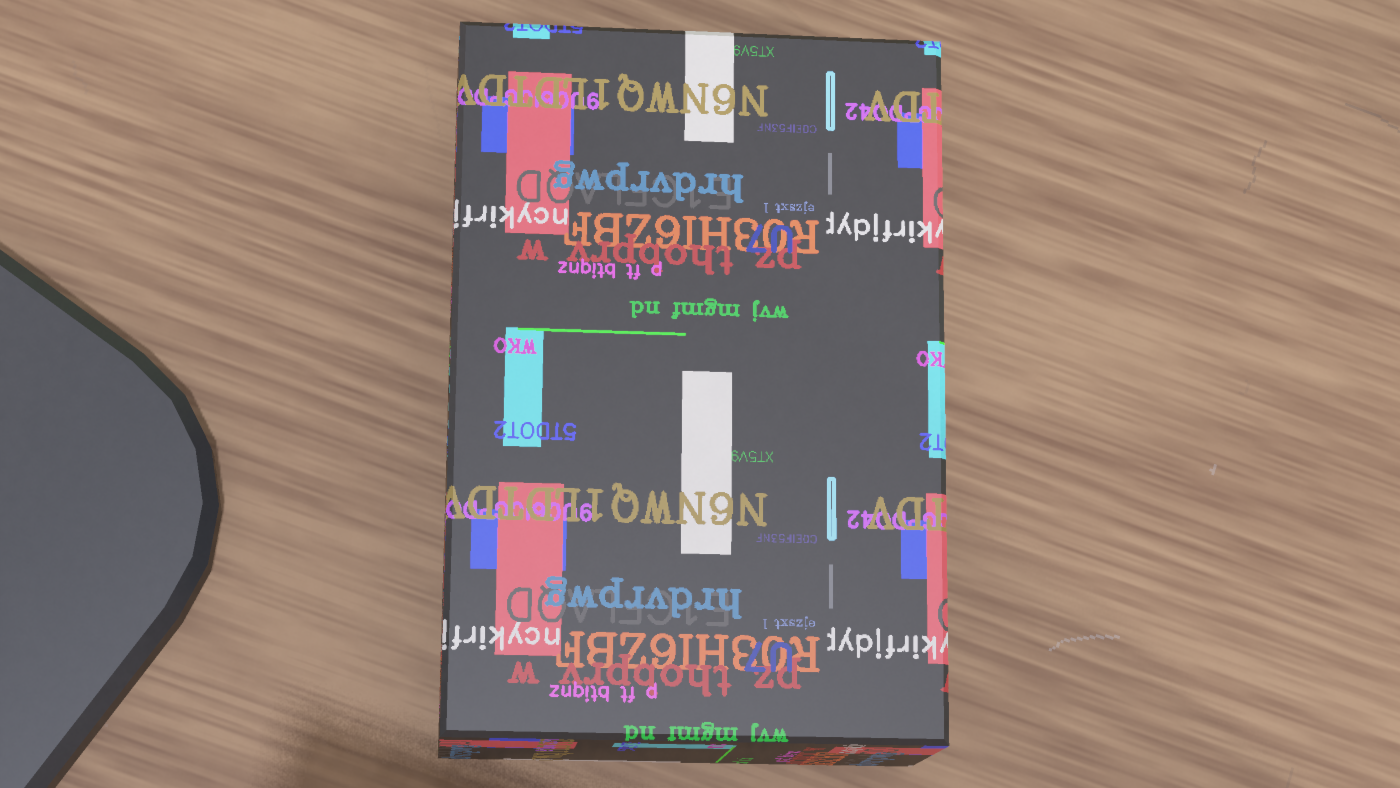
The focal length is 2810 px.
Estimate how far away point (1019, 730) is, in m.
0.386
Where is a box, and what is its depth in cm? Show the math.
Pixel: (695, 400)
Edges: (693, 762), (706, 32)
Size in pixels = √((706 - 693)² + (762 - 32)²) = 730 px
Real size ≈ 9.6 cm
Distance = focal length · real size / size in pixels = 2810 · 9.6 / 730 = 37.0 cm
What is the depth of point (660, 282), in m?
0.364
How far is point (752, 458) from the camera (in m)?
0.360
